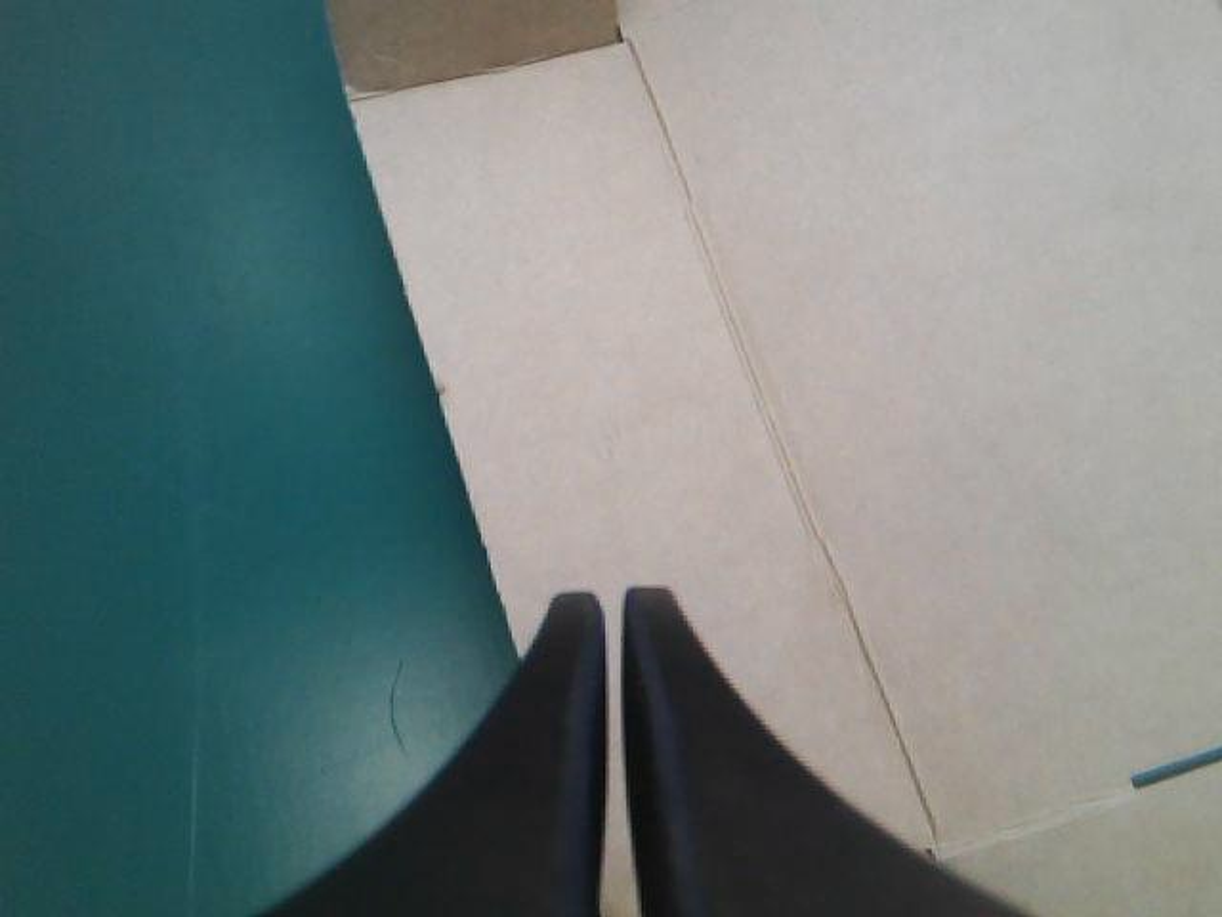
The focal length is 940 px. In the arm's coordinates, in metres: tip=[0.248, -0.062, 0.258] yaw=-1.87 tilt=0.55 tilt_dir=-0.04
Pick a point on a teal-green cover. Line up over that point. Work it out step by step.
Teal-green cover: pixel (256, 639)
Going straight down, the gripper lands at: (702, 605)
Offset right in the picture ≈ -0.153 m
Offset up in the picture ≈ -0.009 m
Picture right, in the arm's axes = (cos(yaw), sin(yaw)) = (cos(-1.87), sin(-1.87)) = (-0.295, -0.956)
Picture up, in the arm's axes = (-sin(yaw), cos(yaw)) = (0.956, -0.295)
Move = offset right × picture right + offset up × picture up = -0.153 × (-0.295, -0.956) + (-0.009) × (0.956, -0.295) = (0.037, 0.149) m
Target = tip + move = (0.248, -0.062) + (0.037, 0.149) = (0.285, 0.087) m
Length of the move = √(0.037² + 0.149²) = 0.154 m
Already lined up (within 0.02 m)? 0.154 ≥ 0.02, so no
